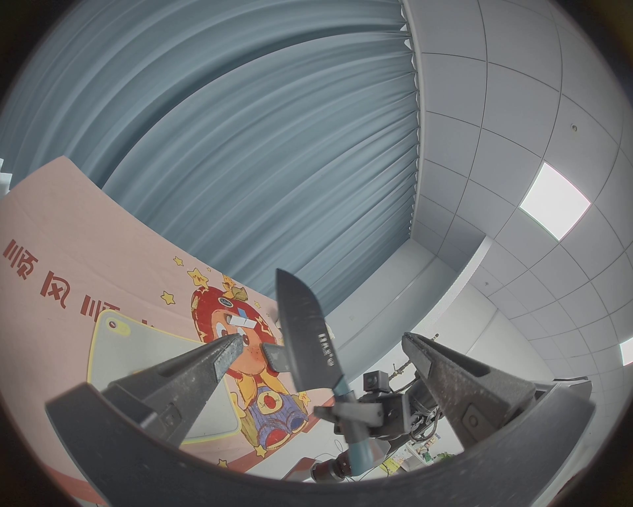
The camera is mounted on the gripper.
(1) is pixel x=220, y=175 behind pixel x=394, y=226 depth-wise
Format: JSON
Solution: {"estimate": false}
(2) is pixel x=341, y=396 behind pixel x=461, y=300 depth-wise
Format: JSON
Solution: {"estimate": false}
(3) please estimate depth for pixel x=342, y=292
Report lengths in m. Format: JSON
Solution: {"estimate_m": 2.88}
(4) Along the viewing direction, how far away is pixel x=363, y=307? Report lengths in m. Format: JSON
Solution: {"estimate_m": 2.97}
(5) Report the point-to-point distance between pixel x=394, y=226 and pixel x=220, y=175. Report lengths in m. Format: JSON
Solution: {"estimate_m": 2.46}
